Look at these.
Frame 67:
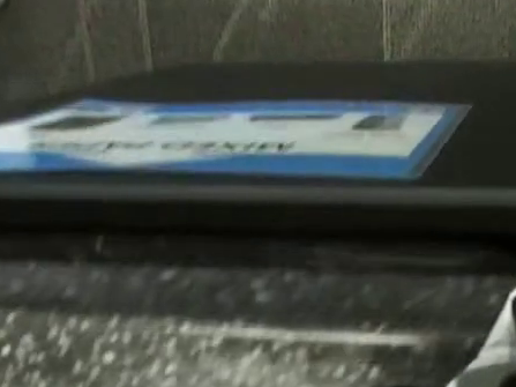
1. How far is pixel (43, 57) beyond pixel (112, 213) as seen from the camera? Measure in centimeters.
77.6 cm
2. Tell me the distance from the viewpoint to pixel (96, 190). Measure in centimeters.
40.1 cm
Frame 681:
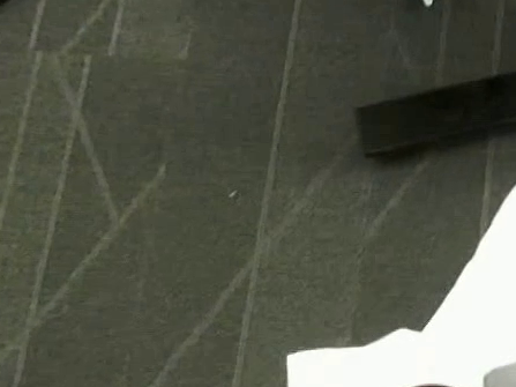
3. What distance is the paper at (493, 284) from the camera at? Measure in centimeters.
16.1 cm
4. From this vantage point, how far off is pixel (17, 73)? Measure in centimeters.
139.8 cm
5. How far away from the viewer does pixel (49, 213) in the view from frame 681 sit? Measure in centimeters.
130.9 cm
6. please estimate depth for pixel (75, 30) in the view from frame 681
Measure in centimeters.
139.4 cm
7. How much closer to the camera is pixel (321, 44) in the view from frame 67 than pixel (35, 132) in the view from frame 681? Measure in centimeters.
31.6 cm
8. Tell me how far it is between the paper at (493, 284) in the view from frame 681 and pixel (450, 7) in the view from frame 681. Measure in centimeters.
113.4 cm
